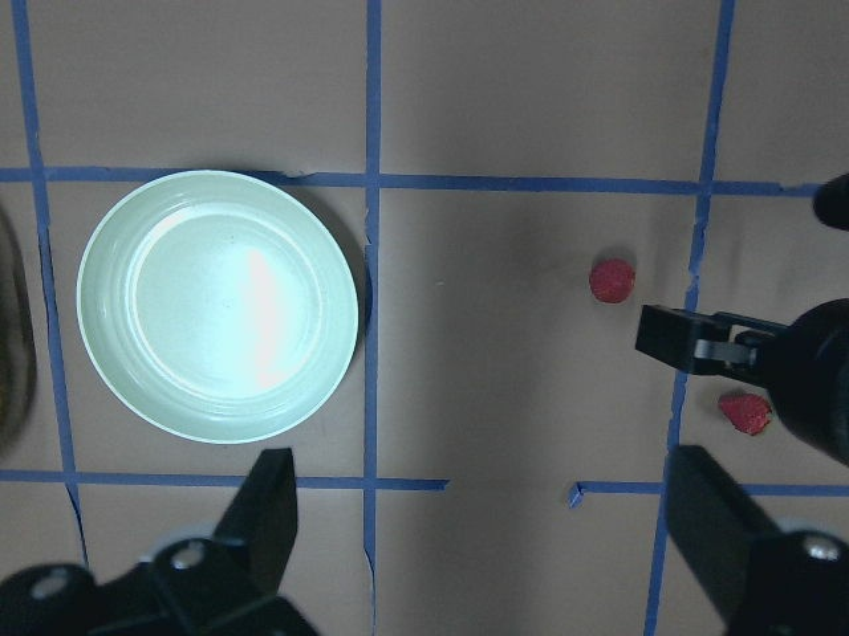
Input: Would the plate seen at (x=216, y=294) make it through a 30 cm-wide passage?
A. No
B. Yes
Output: B. Yes
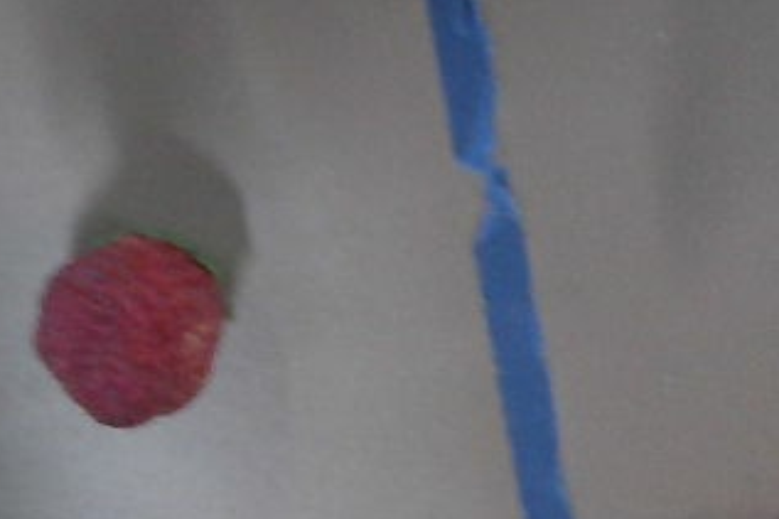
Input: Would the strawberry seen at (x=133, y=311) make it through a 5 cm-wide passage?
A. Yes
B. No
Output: A. Yes
